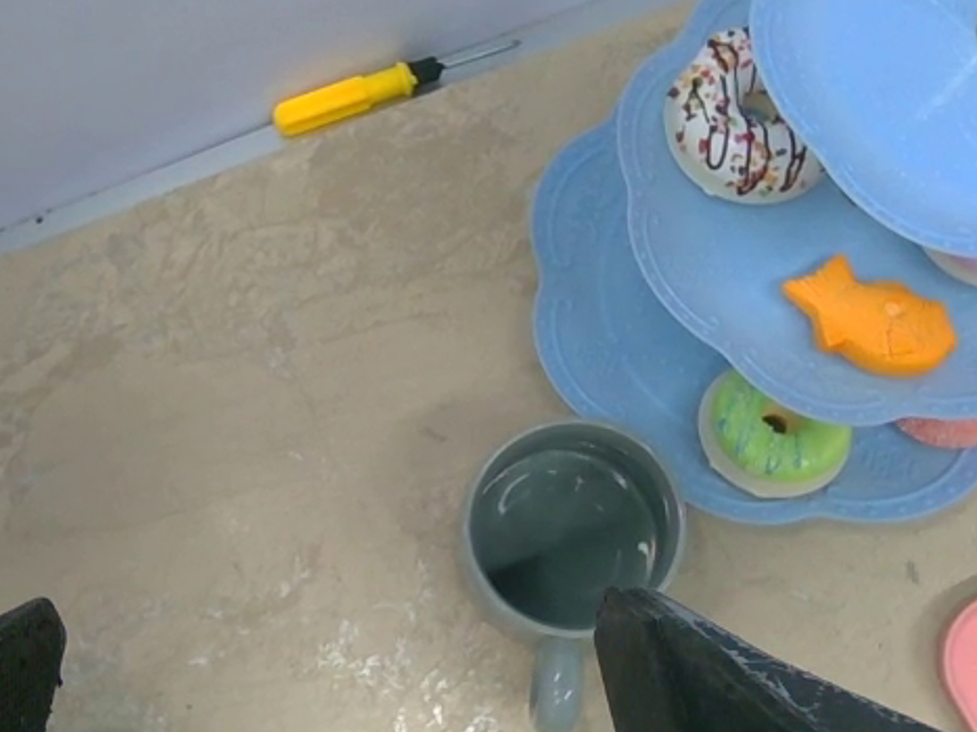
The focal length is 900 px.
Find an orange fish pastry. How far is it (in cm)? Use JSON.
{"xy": [883, 327], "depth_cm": 33.6}
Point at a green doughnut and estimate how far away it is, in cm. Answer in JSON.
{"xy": [779, 452], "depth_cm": 40.4}
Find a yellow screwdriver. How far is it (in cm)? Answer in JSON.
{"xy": [354, 95], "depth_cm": 51.3}
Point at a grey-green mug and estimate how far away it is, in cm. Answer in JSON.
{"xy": [570, 505], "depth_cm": 43.6}
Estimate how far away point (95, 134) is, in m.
0.498
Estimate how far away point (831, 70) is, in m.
0.262
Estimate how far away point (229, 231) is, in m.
0.502
